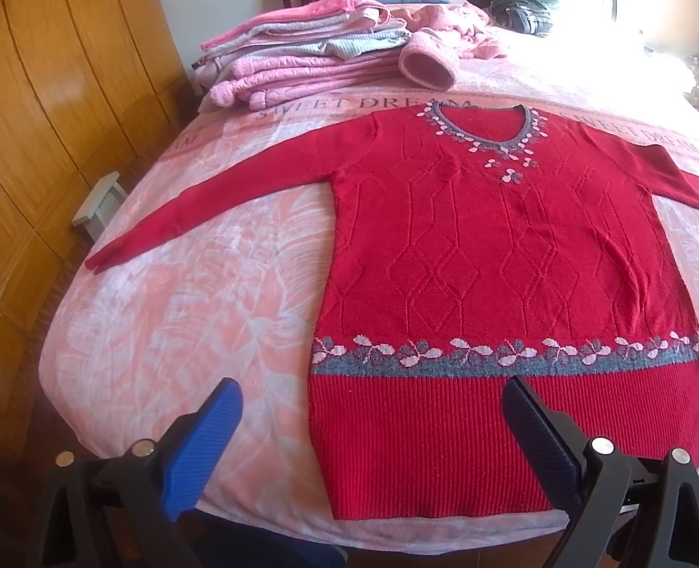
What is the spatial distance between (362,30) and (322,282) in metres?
0.576

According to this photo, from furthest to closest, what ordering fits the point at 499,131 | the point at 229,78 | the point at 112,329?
the point at 229,78, the point at 499,131, the point at 112,329

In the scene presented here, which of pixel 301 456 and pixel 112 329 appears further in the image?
pixel 112 329

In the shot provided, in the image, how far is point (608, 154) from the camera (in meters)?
0.353

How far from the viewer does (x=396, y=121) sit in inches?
18.38

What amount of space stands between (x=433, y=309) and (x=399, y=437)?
0.361 feet

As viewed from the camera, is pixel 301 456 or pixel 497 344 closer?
pixel 301 456

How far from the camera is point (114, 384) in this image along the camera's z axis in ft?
0.899

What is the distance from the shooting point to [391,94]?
542mm

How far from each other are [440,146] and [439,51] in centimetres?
29.7

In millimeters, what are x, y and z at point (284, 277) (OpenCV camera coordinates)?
(-64, -6, 314)

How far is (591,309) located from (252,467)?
0.320 meters

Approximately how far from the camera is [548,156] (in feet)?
1.184

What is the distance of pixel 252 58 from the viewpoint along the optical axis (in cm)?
51.0

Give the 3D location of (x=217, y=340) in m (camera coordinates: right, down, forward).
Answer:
(-0.126, 0.053, 0.286)

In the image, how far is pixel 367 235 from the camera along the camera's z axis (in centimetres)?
32.3

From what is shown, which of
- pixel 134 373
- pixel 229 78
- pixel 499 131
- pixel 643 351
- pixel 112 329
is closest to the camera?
pixel 643 351

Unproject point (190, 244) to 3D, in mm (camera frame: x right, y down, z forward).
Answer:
(-203, -50, 376)

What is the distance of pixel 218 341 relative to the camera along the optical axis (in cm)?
28.5

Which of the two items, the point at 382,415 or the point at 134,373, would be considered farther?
the point at 134,373

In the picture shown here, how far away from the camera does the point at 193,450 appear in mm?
76

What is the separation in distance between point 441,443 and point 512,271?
0.550ft

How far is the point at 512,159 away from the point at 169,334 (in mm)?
465
